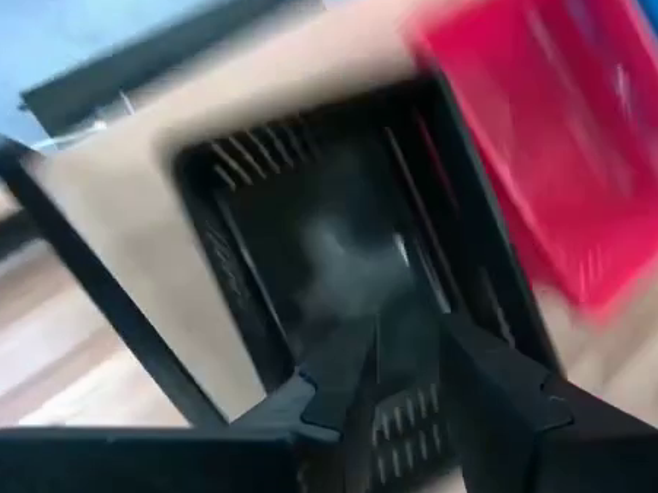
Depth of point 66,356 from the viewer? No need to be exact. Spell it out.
thirty-five centimetres

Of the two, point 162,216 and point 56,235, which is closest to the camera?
point 56,235

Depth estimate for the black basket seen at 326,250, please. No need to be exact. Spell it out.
twenty-three centimetres

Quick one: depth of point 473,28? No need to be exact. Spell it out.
twenty-three centimetres

